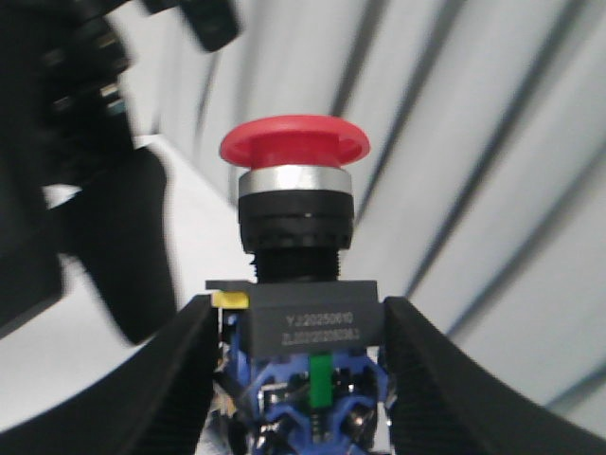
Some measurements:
Estimate the camera's range to the spot at pixel x=418, y=312. 114 millimeters
I'm wondering how far the spot at pixel x=479, y=160 is from the spot at pixel x=435, y=290. 168 millimeters
Estimate the camera's range to the spot at pixel x=435, y=290. 578 millimeters
Next, the distance between the spot at pixel x=493, y=28 and the spot at pixel x=418, y=312. 430 millimeters
What's the distance to the spot at pixel x=517, y=198 from the camera position? 483 millimeters
Does the spot at pixel x=492, y=349 fall at a range of less than 400 millimeters from the camera? Answer yes or no. no
Compare the spot at pixel x=351, y=381 with the spot at pixel x=493, y=28: which one is closer to the camera? the spot at pixel x=351, y=381
Are the camera and the spot at pixel x=479, y=160 separated by more than 790 millimeters? Answer yes or no. no
